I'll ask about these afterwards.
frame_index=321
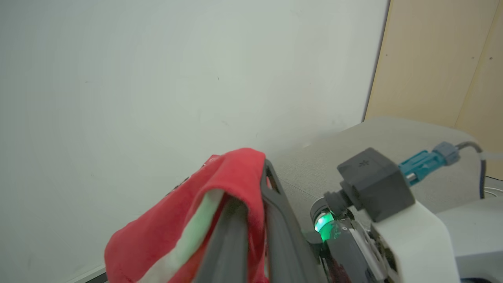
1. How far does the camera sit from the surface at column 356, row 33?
approximately 119.0 cm
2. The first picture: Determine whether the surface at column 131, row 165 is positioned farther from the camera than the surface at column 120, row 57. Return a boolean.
true
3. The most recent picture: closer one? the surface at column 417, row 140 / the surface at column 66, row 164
the surface at column 66, row 164
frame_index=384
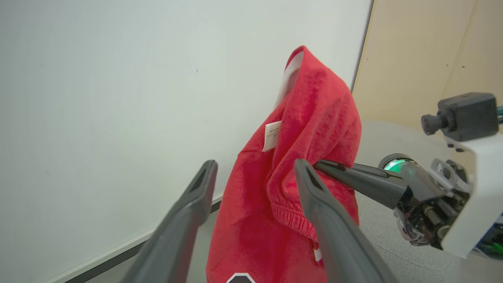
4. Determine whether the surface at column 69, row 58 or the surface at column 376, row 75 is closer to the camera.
the surface at column 69, row 58
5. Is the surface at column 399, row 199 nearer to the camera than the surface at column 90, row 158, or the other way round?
the surface at column 399, row 199
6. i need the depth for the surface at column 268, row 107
approximately 92.4 cm
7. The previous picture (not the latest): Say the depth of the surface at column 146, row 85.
approximately 52.9 cm
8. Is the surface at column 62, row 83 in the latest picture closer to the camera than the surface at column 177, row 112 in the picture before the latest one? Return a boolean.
true
